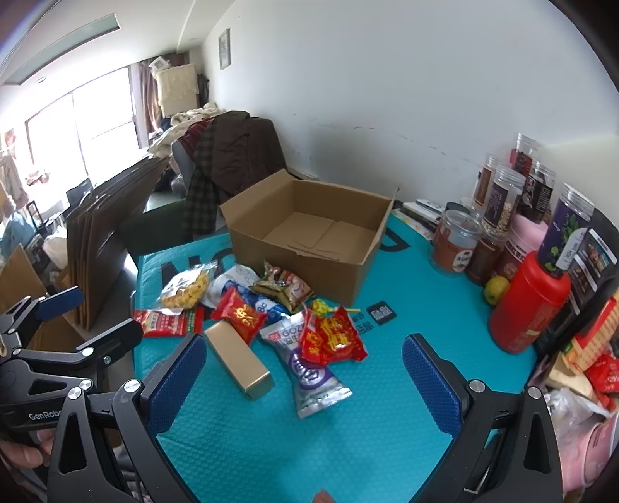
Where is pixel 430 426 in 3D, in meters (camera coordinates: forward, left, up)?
(0.212, -0.153, -0.198)

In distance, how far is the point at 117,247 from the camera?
3.303 feet

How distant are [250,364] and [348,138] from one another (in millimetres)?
811

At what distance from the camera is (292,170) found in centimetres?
117.9

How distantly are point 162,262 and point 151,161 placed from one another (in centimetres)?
92.1

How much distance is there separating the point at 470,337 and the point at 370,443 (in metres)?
0.233

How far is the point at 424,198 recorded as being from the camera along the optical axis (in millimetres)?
609

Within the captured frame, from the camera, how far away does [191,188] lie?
2.645 feet

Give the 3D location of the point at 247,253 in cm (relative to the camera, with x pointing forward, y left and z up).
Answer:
(39.9, 9.8, 1.9)

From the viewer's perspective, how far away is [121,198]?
0.718m

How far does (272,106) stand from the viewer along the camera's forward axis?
43.71 inches

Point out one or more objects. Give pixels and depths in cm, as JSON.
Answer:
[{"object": "silver packet", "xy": [310, 364], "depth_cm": 25.7}]

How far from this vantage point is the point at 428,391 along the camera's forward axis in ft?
0.252

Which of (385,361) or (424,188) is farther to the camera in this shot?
(424,188)

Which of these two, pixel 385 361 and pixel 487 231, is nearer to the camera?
pixel 385 361

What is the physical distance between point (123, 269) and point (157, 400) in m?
1.851

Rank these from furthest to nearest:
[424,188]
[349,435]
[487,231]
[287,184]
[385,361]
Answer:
1. [424,188]
2. [287,184]
3. [487,231]
4. [385,361]
5. [349,435]

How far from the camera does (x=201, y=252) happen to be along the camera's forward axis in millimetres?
470
